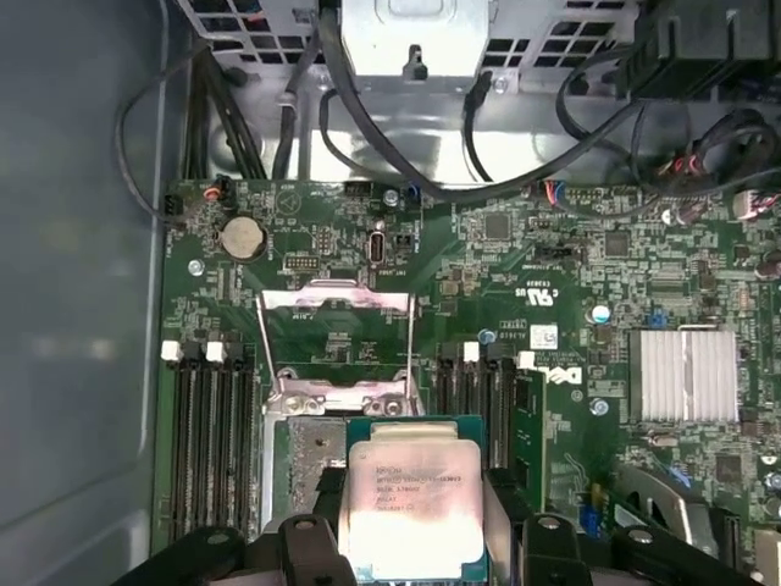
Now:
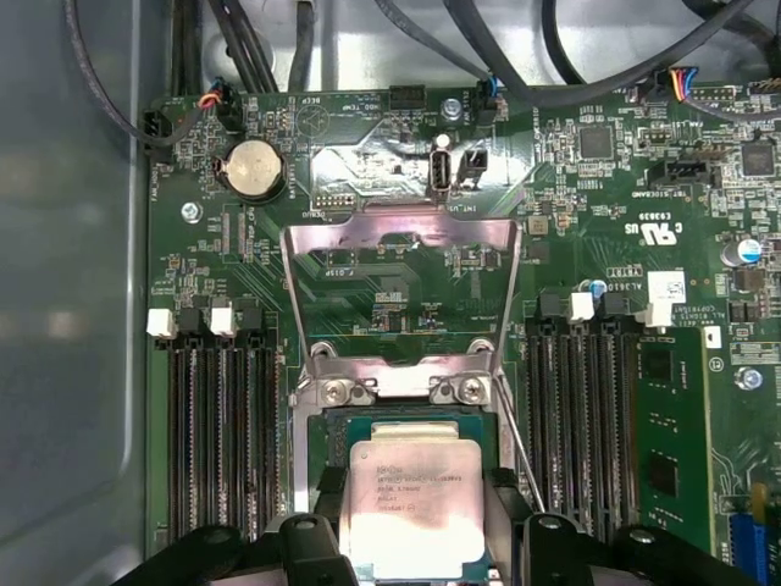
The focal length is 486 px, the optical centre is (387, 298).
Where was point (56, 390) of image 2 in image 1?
[99, 398]
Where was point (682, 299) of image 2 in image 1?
[555, 346]
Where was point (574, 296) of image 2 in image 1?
[465, 344]
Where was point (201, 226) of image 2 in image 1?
[202, 277]
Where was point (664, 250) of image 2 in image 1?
[543, 309]
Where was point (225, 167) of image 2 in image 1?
[221, 236]
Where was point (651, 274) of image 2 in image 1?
[532, 326]
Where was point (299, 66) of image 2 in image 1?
[282, 154]
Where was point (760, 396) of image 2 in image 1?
[607, 420]
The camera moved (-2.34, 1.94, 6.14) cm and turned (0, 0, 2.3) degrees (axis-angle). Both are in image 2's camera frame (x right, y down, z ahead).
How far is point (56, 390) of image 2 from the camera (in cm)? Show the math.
Match in image 1: (99, 398)
Lens distortion: small
With the camera's turn undone = (99, 398) rotated by (0, 0, -2.3) degrees = (103, 409)
Shift in x = 103 − 56 = 47 px
Pixels from centre = 103 − 387 = -284 px
Depth = (focal length × move right − pixels from centre × move ahead) / shift = (486 × (-2.34) − (-284) × 6.14) / 47 = (-1137.24 − (-1743.76)) / 47 = 606.52 / 47 = 12.9 cm
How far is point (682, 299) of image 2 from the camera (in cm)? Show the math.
Match in image 1: (555, 346)
Lens distortion: small
With the camera's turn undone = (555, 346) rotated by (0, 0, -2.3) degrees = (557, 339)
Shift in x = 557 − 682 = -125 px
Pixels from centre = 557 − 387 = 170 px
Depth = (focal length × move right − pixels from centre × move ahead) / shift = (486 × (-2.34) − 170 × 6.14) / (-125) = (-1137.24 − 1043.8) / (-125) = -2181.04 / (-125) = 17.4 cm
